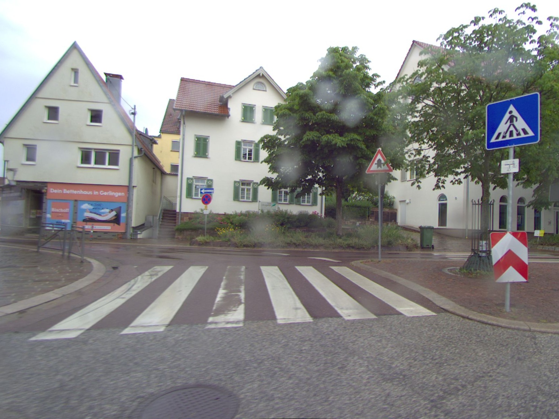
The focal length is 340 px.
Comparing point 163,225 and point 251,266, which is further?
point 163,225

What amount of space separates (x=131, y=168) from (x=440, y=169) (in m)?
18.8

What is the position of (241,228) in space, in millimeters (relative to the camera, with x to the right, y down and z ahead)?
(-2290, 1095, 21131)

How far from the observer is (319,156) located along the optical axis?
16149mm

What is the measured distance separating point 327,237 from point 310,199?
863 cm

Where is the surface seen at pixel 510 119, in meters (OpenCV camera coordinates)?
(3.64, -1.35, 5.24)

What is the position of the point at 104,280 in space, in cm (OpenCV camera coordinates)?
(-1072, 420, 2176)

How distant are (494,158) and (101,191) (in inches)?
847

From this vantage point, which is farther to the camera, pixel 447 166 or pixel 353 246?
pixel 353 246

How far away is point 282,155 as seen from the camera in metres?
16.0

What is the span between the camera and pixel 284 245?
16.5 meters

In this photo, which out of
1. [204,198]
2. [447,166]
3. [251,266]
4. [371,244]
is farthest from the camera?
[204,198]

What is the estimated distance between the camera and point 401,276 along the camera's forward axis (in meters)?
7.95

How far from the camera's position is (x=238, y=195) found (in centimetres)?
2386

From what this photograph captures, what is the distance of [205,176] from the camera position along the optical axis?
76.4 ft

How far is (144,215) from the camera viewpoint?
26211mm

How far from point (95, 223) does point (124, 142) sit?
206 inches

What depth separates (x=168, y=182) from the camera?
34.0m

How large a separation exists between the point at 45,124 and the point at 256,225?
14.3 m

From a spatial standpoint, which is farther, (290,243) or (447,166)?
(290,243)

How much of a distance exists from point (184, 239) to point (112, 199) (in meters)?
5.57

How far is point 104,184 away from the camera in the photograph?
2224cm

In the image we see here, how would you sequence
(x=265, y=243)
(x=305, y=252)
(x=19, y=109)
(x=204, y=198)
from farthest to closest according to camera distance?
(x=19, y=109) → (x=204, y=198) → (x=265, y=243) → (x=305, y=252)
